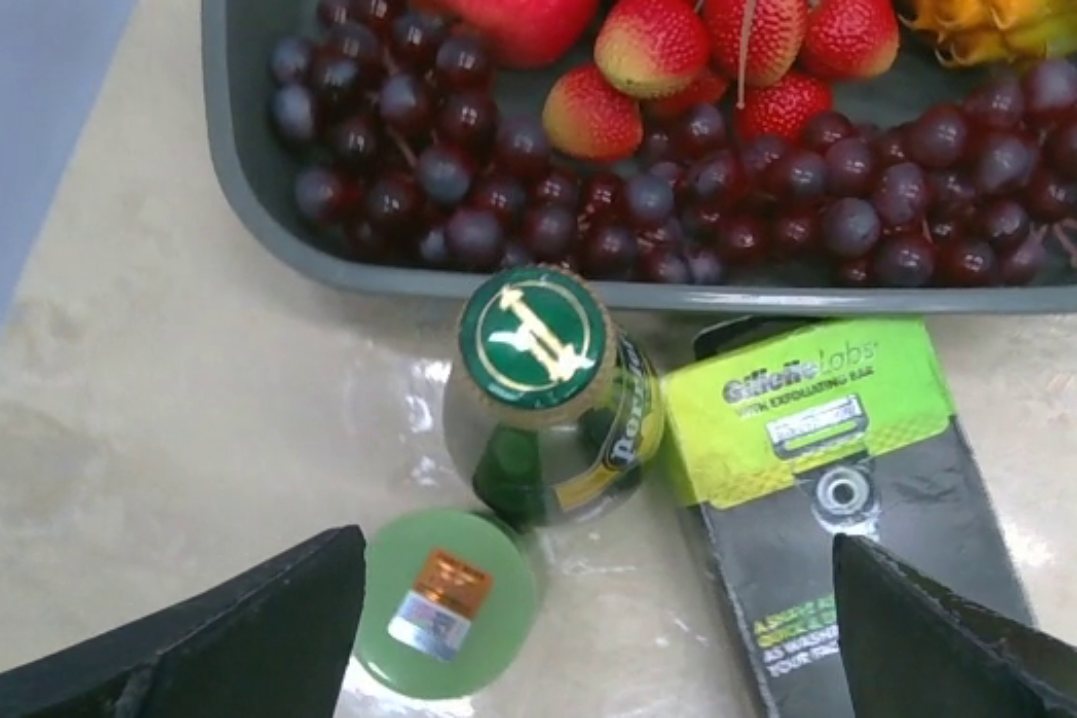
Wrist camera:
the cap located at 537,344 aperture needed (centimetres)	2.5
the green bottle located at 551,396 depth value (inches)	5.3
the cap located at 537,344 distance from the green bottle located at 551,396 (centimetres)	0.9
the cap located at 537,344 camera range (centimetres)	13.3
